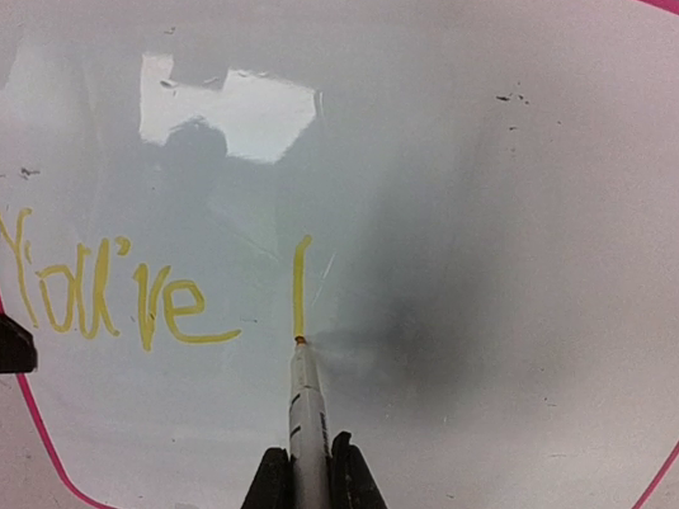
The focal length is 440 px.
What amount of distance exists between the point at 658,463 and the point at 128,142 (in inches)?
12.02

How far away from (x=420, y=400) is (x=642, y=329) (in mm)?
100

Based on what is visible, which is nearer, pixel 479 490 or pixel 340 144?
pixel 340 144

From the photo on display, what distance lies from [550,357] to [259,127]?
13.8 centimetres

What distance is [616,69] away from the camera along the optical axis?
11.7cm

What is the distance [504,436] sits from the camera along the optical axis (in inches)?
6.83

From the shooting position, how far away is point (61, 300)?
156 mm

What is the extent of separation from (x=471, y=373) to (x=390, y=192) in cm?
7.9

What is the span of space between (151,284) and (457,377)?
12.2cm

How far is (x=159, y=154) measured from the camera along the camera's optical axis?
134 mm

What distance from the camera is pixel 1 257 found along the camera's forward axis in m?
0.149

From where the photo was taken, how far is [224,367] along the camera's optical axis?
163 millimetres

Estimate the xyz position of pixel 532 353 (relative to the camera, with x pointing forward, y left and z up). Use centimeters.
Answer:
(15.7, -7.6, -3.9)

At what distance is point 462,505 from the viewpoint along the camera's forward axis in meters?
0.192

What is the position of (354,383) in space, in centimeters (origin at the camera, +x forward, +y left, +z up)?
(16.4, -0.6, -5.0)

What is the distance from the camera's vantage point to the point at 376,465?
0.180 metres

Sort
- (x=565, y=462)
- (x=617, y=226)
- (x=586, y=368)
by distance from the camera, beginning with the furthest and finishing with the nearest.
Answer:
1. (x=565, y=462)
2. (x=586, y=368)
3. (x=617, y=226)

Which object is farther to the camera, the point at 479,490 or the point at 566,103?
the point at 479,490

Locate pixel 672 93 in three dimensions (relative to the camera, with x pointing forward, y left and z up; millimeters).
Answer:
(118, -120, 56)

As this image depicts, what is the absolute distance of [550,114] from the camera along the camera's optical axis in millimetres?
125

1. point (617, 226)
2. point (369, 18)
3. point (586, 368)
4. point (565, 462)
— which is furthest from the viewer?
point (565, 462)

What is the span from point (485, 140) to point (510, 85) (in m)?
0.019
